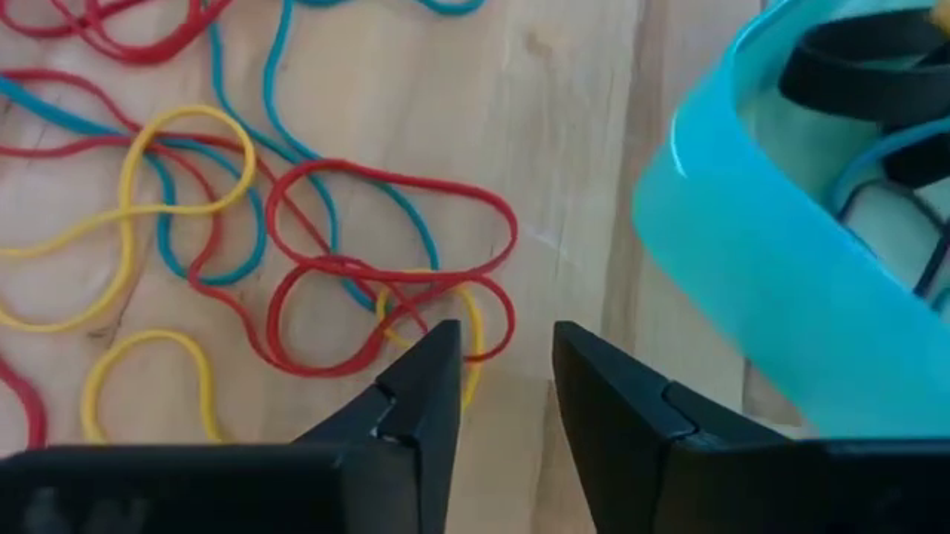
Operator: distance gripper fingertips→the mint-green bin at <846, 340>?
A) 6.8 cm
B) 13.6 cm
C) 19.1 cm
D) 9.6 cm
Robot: A) 6.8 cm
